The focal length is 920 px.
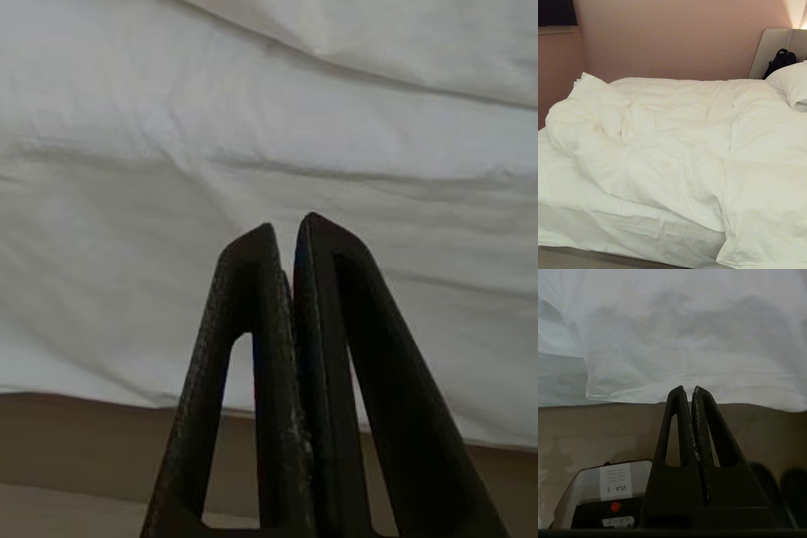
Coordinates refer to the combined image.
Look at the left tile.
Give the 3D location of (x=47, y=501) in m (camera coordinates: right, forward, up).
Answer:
(-0.241, 0.978, -0.251)

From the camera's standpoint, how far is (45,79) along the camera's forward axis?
58.5 centimetres

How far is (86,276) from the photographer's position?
2.078 feet

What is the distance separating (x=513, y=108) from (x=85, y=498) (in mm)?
644

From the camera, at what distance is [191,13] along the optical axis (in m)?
0.60

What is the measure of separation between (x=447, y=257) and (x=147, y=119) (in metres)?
0.21

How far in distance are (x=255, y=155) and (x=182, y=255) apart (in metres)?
0.09

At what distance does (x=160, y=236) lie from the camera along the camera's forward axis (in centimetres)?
60.9

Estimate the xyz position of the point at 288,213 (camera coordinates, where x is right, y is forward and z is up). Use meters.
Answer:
(0.012, 0.587, 0.035)

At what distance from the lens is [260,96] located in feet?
1.88

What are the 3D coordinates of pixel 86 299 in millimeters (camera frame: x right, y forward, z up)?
(-130, 646, -22)

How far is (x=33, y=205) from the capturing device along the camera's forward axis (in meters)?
0.61

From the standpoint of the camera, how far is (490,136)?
1.806 feet

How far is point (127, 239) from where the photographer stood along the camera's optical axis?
2.013 feet

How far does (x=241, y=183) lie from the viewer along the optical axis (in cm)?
57.8
